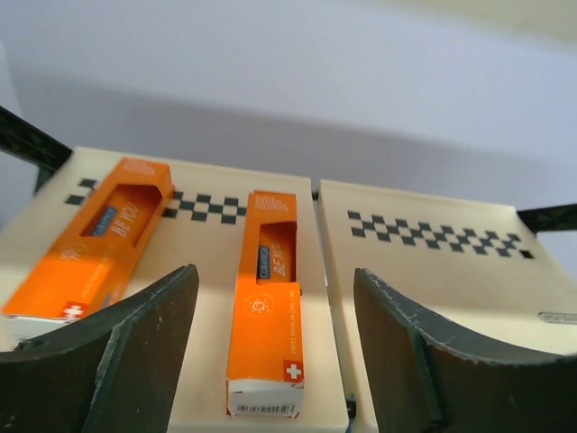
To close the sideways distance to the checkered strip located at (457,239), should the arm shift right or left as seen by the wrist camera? right
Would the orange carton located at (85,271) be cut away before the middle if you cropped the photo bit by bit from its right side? no
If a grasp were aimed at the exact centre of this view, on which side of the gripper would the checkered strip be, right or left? right
